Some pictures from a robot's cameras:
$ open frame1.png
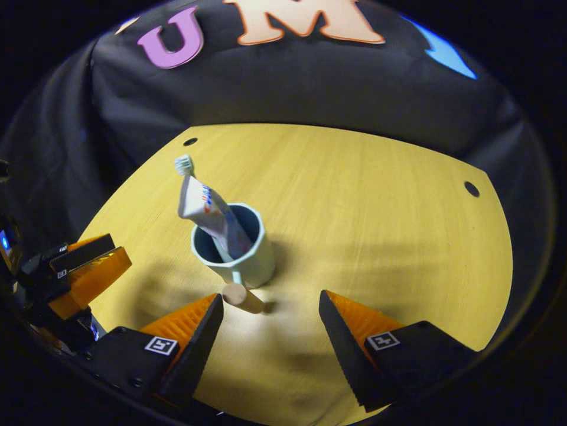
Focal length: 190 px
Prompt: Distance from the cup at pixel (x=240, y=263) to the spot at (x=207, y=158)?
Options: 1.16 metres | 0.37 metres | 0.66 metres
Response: 0.37 metres

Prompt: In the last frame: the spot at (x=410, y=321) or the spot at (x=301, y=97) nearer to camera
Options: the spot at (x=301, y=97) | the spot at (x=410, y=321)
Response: the spot at (x=410, y=321)

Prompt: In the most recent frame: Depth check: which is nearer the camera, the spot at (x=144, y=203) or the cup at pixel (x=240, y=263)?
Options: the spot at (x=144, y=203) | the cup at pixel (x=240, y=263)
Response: the cup at pixel (x=240, y=263)

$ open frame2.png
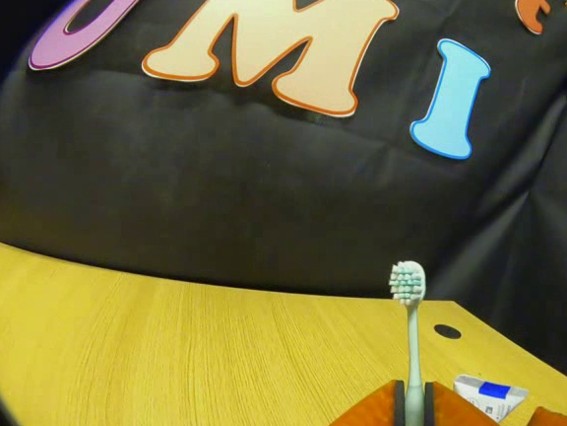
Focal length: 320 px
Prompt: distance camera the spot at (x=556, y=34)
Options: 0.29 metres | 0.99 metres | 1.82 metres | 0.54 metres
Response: 0.54 metres

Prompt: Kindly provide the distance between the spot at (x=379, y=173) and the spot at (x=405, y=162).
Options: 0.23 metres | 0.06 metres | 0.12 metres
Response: 0.06 metres

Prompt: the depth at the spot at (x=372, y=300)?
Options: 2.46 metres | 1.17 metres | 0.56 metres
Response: 0.56 metres

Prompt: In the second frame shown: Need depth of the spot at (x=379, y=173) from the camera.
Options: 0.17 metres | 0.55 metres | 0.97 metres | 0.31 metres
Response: 0.55 metres

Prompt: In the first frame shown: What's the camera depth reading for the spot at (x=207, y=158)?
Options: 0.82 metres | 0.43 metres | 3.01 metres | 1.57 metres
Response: 0.43 metres

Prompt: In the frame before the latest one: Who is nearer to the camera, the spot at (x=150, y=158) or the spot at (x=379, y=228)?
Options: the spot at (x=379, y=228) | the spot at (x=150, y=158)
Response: the spot at (x=379, y=228)

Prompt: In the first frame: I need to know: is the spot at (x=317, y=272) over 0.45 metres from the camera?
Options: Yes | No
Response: No

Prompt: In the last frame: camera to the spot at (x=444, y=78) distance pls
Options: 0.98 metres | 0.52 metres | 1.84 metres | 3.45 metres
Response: 0.52 metres

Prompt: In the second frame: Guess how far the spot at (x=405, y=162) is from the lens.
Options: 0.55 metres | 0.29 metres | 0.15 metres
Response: 0.55 metres

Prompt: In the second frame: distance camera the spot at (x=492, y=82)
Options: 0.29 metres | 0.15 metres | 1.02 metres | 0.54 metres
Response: 0.54 metres

